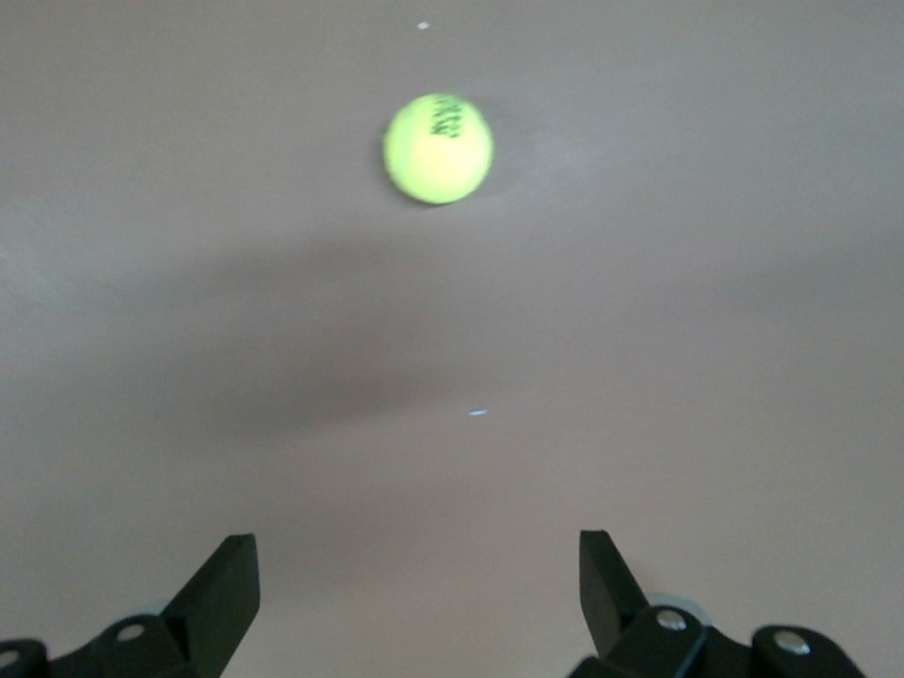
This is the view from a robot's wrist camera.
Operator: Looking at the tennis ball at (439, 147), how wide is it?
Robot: 7.0 centimetres
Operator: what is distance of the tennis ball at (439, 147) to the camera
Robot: 33.1 centimetres
